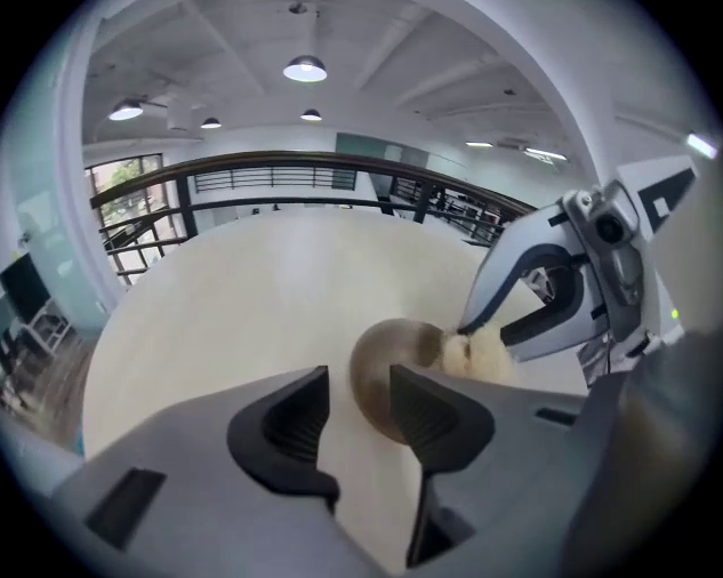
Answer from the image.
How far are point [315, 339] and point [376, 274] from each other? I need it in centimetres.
Approximately 17.3cm
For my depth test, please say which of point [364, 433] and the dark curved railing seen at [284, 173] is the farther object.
The dark curved railing seen at [284, 173]
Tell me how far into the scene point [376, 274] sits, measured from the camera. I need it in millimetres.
Approximately 322mm
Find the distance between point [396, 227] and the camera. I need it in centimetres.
Approximately 57.2cm
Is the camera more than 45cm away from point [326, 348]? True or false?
False
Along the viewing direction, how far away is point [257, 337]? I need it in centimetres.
Approximately 18.6cm
